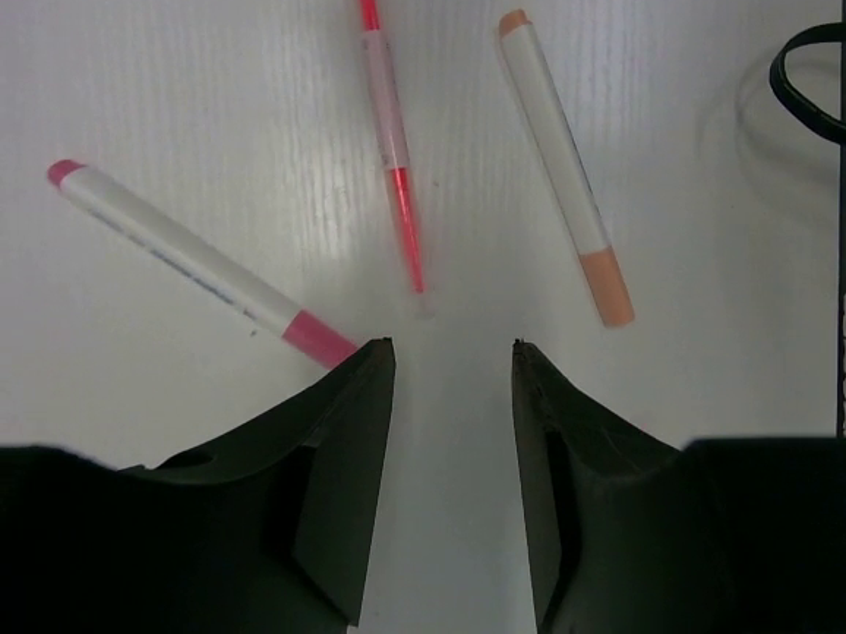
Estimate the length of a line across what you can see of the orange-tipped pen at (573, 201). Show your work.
Actual size ≈ 12.4 cm
Opposite edges: (507, 14), (618, 326)
Size in pixels = √((618 - 507)² + (326 - 14)²) = 331 px
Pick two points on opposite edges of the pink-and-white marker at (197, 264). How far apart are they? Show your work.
Actual size ≈ 1.4 cm
Opposite edges: (188, 278), (210, 246)
Size in pixels = √((210 - 188)² + (278 - 246)²) = 39 px
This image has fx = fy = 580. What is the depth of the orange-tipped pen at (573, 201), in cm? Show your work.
Depth = focal length × actual size / size in pixels = 580 × 12.4 / 331 = 21.7 cm
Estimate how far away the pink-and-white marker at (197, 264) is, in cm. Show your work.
Depth = focal length × actual size / size in pixels = 580 × 1.4 / 39 = 20.8 cm
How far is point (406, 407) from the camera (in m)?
0.216
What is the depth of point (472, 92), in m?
0.212
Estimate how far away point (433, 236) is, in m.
0.214
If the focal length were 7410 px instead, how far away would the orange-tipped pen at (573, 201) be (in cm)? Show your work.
Depth = focal length × actual size / size in pixels = 7410 × 12.4 / 331 = 277.6 cm
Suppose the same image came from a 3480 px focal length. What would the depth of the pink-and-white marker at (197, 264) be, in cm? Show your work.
Depth = focal length × actual size / size in pixels = 3480 × 1.4 / 39 = 124.9 cm
